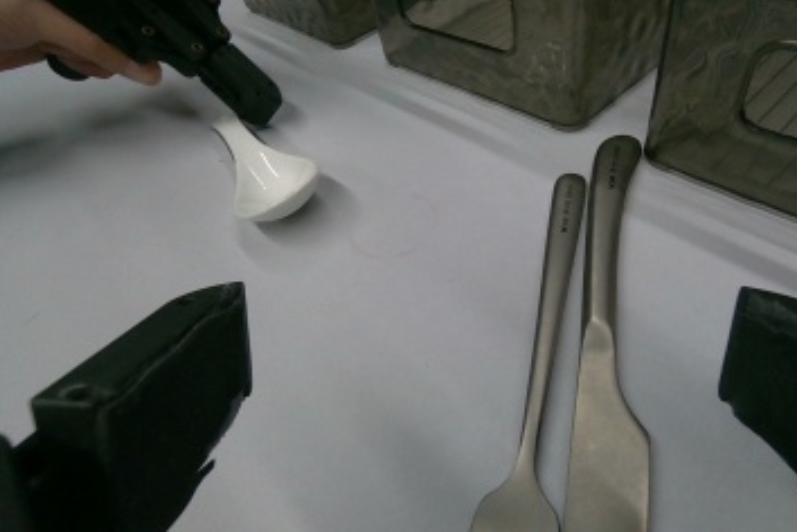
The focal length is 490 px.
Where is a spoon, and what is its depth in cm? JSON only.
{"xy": [278, 176], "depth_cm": 23.1}
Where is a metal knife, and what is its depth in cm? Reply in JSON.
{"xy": [609, 472], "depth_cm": 13.3}
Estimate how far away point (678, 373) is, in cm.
14.9
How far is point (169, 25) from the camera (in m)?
0.251
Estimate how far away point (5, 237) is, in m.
0.260
